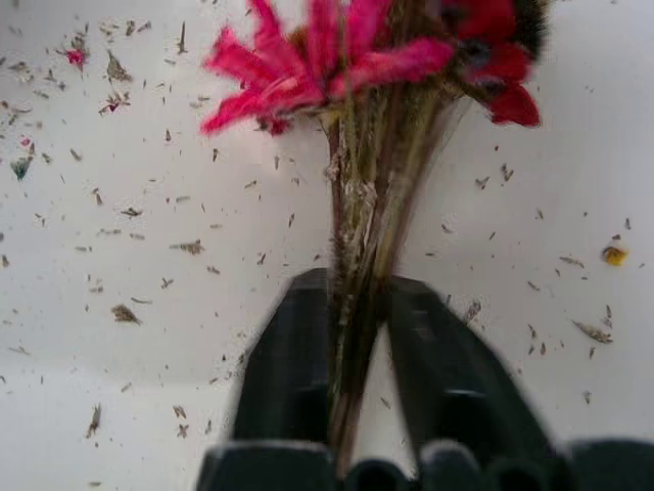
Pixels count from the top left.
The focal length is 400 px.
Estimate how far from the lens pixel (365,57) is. ~86 millimetres
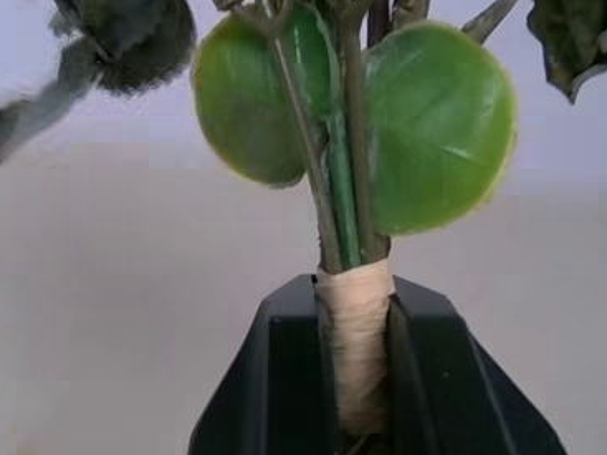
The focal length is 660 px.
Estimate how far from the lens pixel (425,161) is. ~87 millimetres
